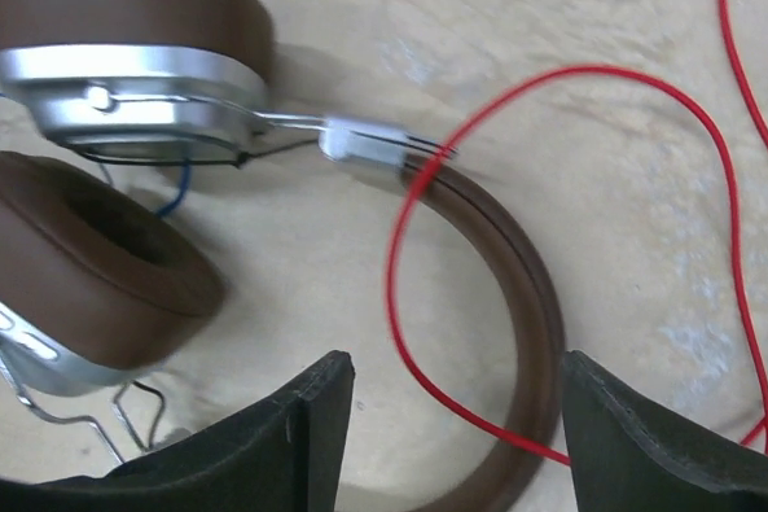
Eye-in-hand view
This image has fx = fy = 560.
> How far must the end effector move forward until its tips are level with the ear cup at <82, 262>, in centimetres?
1.7 cm.
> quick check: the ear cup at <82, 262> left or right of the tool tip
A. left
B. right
A. left
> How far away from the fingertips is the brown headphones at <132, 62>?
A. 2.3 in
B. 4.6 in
B. 4.6 in
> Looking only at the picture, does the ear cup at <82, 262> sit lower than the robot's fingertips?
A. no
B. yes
A. no
